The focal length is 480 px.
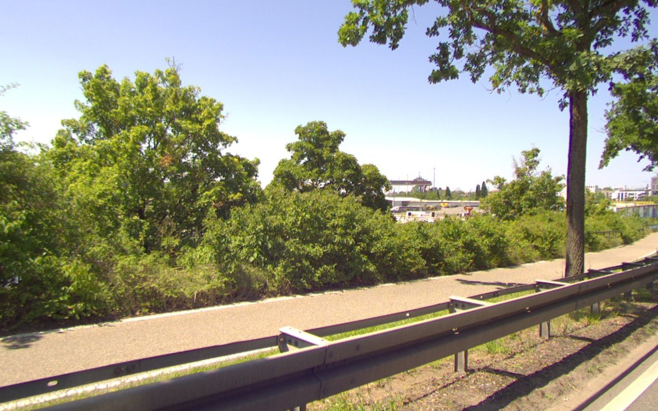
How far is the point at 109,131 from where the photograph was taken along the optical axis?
10.7 meters

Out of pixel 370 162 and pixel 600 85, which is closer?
pixel 600 85

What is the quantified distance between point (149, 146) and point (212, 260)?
307 cm

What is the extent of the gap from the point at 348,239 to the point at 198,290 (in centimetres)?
325

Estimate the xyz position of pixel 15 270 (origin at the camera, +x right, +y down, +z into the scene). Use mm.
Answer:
(-3387, 670, 4906)

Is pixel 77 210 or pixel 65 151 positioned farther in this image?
pixel 65 151

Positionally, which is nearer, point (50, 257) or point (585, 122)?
point (50, 257)

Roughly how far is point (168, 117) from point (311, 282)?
4.23 m

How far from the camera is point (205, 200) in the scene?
8489mm

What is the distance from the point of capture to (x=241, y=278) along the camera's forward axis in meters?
7.15

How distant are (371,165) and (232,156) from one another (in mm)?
9086

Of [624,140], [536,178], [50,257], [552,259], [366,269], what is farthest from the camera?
[536,178]

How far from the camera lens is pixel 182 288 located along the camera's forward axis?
6.28 meters

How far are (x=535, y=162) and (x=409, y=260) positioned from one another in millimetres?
19079

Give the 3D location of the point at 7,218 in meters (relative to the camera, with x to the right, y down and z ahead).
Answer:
(-3.63, 0.14, 5.13)

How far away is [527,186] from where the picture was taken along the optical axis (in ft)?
87.6

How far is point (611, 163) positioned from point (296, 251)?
14.0 metres

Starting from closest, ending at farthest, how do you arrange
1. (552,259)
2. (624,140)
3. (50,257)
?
(50,257), (552,259), (624,140)

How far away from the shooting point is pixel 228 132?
8.89 metres

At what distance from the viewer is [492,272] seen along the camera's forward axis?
11.8 metres

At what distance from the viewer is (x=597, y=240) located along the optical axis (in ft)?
76.3

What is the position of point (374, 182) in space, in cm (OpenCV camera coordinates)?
(169, -85, 1903)

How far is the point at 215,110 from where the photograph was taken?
10.6 meters
